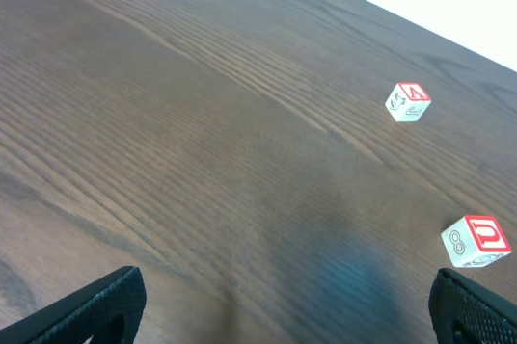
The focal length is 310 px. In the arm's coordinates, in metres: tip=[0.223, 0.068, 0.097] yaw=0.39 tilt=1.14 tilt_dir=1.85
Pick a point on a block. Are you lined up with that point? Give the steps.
Block: at (474, 239)
Where the gripper would land if lowered vertically: below the image
Gap right in the image ≈ 0.164 m
Gap up in the image ≈ 0.073 m
Image right, in the arm's axes = (cos(yaw), sin(yaw)) = (cos(0.39), sin(0.39)) = (0.925, 0.380)
Image up, in the arm's axes = (-sin(yaw), cos(yaw)) = (-0.380, 0.925)
Move = gap right · image right + gap up · image up = 0.164 · (0.925, 0.380) + 0.073 · (-0.380, 0.925) = (0.124, 0.130) m
Goal = tip + move = (0.223, 0.068) + (0.124, 0.130) = (0.347, 0.198) m
Distance to move = √(0.124² + 0.130²) = 0.180 m
Lined up (within 0.02 m)? 0.180 ≥ 0.02, so no
